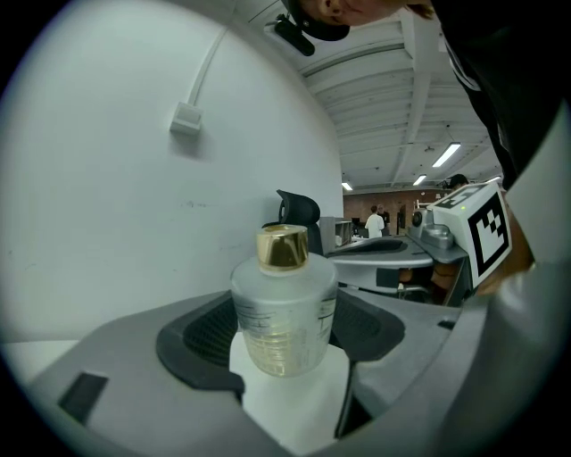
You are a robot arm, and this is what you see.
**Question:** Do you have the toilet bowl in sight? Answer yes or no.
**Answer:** No.

**Question:** Find a small bottle. Give the pixel, then the depth in inches. Not visible? Then just say 'skip'.
**Answer:** column 284, row 312, 2.3 inches

**Question:** Determine the distance from the gold cap at column 282, row 248 to the point at column 335, row 148. Not visible? Then just say 'skip'.
**Answer:** 63.3 inches.

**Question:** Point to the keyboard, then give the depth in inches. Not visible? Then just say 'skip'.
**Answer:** skip

